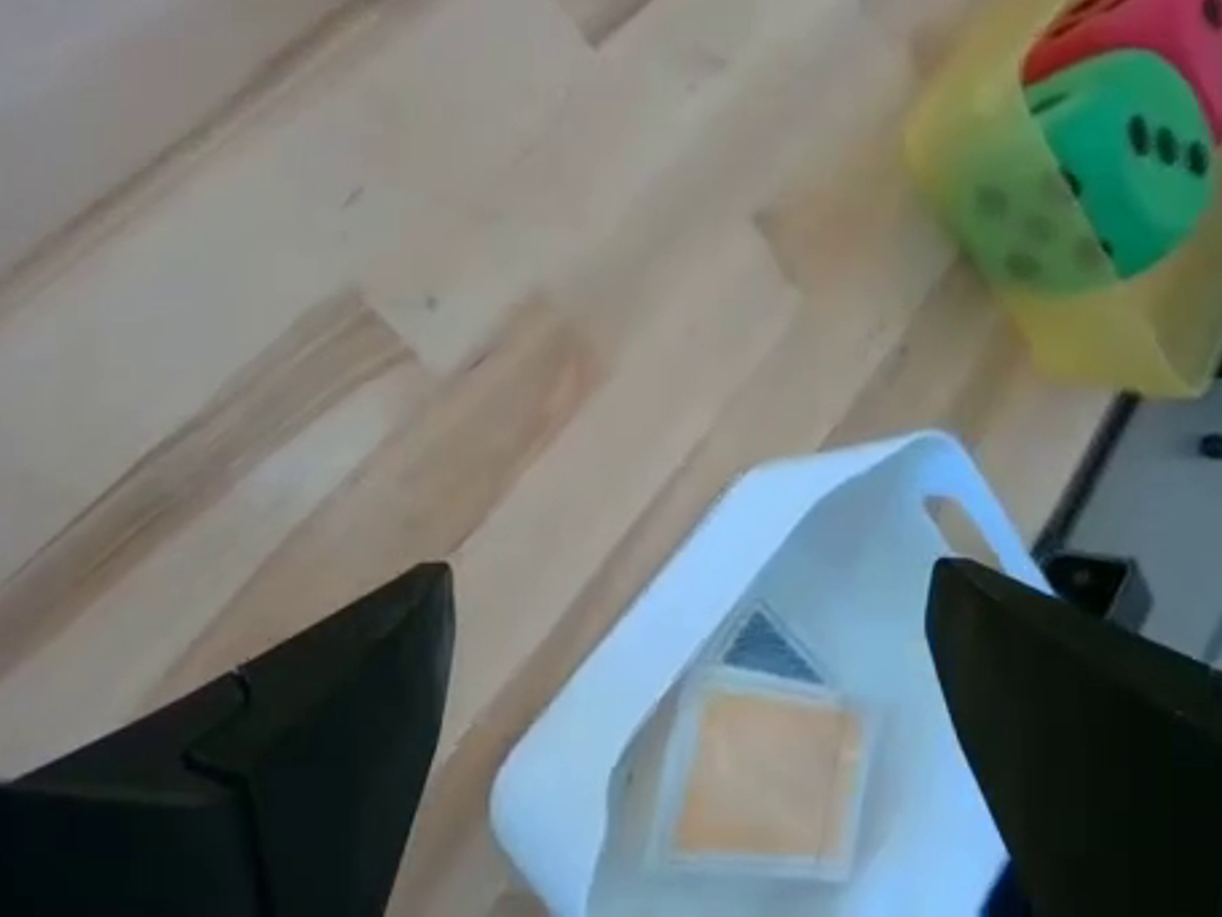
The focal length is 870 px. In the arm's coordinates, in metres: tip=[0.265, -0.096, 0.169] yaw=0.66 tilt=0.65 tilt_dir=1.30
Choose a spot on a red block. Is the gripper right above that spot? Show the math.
Red block: at (1177, 9)
Where the gripper would land: (343, 517)
Offset right in the picture ≈ 0.341 m
Offset up in the picture ≈ 0.215 m
Picture right, in the arm's axes = (cos(yaw), sin(yaw)) = (cos(0.66), sin(0.66)) = (0.790, 0.613)
Picture up, in the arm's axes = (-sin(yaw), cos(yaw)) = (-0.613, 0.790)
Move = offset right · picture right + offset up · picture up = 0.341 · (0.790, 0.613) + 0.215 · (-0.613, 0.790) = (0.138, 0.379) m
Target = tip + move = (0.265, -0.096) + (0.138, 0.379) = (0.403, 0.283) m
Distance to move = √(0.138² + 0.379²) = 0.403 m
Lined up (within 0.02 m)? 0.403 ≥ 0.02, so no
